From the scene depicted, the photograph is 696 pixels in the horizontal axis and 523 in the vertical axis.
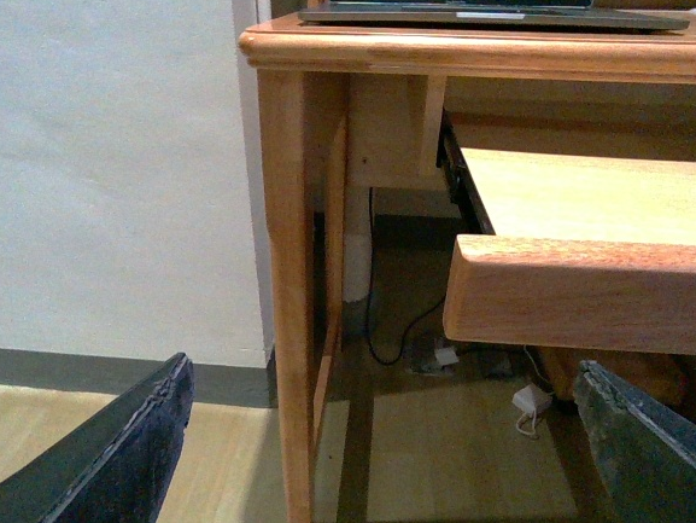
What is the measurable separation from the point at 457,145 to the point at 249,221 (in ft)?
1.47

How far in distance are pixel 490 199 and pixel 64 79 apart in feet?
2.10

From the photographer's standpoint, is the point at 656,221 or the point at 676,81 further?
the point at 676,81

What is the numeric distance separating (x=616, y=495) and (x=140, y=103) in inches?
28.58

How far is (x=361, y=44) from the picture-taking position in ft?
1.12

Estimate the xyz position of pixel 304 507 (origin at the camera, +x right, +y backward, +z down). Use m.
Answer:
(-0.062, -0.671, 0.350)

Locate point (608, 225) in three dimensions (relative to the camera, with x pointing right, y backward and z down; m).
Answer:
(0.147, -0.274, -0.020)

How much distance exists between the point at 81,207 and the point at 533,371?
954 mm

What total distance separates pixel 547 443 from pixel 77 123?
3.181ft

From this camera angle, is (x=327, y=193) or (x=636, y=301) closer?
(x=636, y=301)

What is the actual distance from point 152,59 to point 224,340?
1.576 ft

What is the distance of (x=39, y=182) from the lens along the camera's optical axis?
0.74 metres

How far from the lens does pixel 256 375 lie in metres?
0.92

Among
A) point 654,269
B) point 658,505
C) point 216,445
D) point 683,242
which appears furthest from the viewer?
point 216,445

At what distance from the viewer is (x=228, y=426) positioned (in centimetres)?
91.5

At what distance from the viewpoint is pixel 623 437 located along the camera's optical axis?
0.280ft

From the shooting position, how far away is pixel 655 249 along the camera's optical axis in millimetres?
209

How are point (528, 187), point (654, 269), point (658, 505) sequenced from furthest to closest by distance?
point (528, 187) → point (654, 269) → point (658, 505)

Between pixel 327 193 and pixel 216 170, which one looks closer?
pixel 216 170

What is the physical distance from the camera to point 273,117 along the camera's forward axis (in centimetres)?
38.7

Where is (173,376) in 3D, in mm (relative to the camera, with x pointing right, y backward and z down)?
(-33, -88, 21)

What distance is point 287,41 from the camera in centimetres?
34.4

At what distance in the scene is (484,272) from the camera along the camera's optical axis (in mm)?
207
